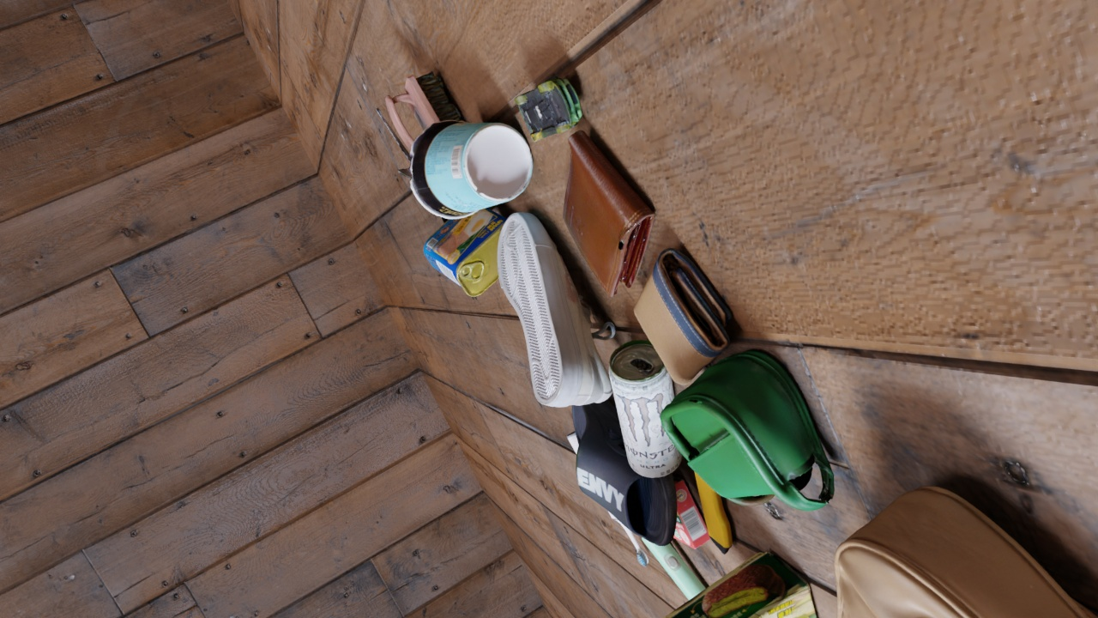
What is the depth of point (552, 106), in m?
0.642
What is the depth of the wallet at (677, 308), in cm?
64.9
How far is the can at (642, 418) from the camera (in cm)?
77.9
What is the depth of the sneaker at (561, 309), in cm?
85.1
